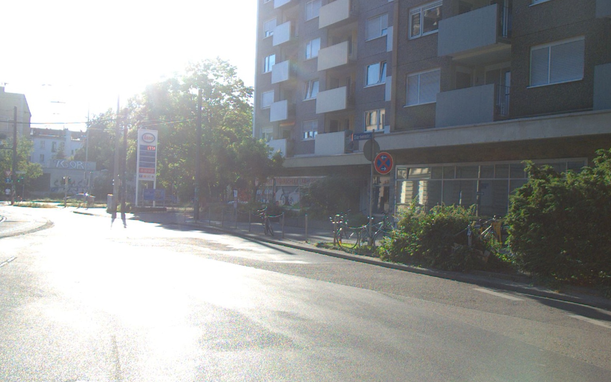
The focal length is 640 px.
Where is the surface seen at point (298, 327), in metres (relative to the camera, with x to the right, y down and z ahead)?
(-0.09, 1.54, 7.52)

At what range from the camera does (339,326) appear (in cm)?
767

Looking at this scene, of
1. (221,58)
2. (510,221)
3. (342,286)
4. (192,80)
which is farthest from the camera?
(221,58)

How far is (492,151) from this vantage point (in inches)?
927

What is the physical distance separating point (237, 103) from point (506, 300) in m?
61.3

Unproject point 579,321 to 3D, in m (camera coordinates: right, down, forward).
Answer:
(3.69, 1.67, 8.45)

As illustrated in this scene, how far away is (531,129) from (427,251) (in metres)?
7.62

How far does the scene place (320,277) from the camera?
41.5 ft

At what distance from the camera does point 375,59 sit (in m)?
39.1

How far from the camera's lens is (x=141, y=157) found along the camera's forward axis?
5967 centimetres

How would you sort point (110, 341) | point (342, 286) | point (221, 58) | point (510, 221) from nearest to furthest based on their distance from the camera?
point (110, 341), point (342, 286), point (510, 221), point (221, 58)

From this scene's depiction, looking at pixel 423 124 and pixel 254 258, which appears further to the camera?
pixel 423 124

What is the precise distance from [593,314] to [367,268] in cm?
635

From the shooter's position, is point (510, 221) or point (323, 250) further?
point (323, 250)

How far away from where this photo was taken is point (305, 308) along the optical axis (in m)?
8.92

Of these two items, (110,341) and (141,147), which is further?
(141,147)

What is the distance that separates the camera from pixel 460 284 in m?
12.3

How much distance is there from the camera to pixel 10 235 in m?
21.5

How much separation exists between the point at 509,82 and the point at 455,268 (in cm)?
1138

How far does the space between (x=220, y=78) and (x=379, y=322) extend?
67292 millimetres

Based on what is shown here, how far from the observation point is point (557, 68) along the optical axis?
21429 mm

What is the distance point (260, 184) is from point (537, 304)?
34.7 m

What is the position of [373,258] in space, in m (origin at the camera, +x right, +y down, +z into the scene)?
(1.78, 1.70, 16.69)
